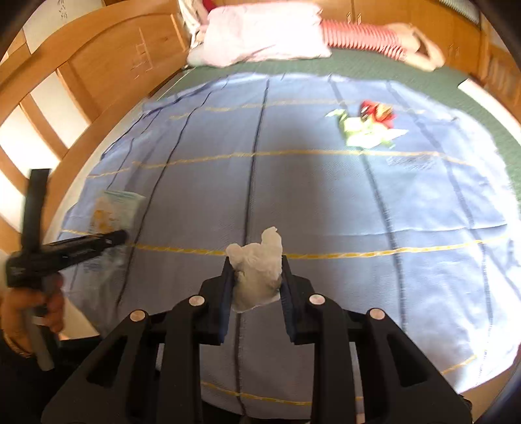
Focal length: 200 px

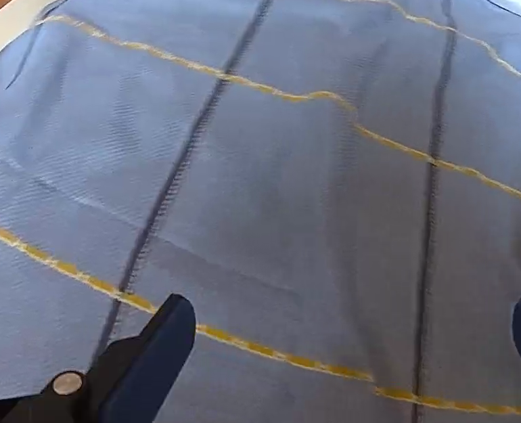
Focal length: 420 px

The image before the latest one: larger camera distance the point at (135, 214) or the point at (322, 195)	the point at (135, 214)
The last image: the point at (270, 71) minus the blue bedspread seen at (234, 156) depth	38 mm
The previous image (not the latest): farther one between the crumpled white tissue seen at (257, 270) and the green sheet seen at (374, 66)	the green sheet
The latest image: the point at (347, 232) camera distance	226 mm
